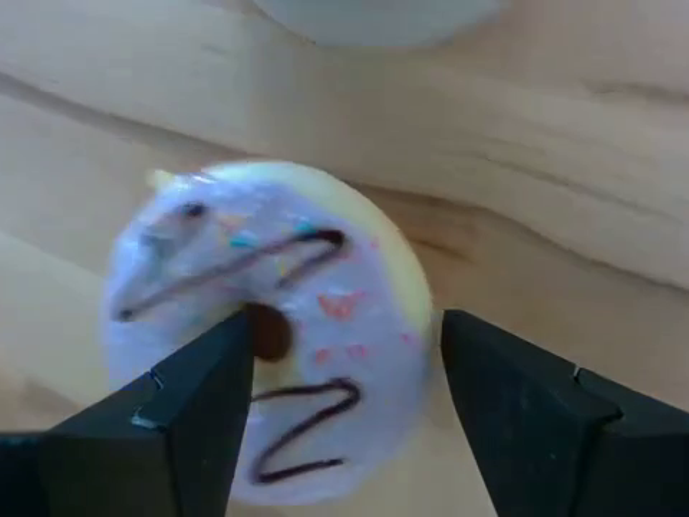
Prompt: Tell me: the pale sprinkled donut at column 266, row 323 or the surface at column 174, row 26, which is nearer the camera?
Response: The pale sprinkled donut at column 266, row 323.

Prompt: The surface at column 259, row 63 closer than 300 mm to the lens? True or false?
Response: True.

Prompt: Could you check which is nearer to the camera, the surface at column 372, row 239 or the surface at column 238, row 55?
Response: The surface at column 372, row 239.

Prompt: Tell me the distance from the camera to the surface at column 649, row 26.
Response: 112 mm.

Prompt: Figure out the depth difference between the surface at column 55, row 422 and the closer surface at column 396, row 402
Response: 50 mm.

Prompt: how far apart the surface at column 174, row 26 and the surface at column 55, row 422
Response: 138 mm.

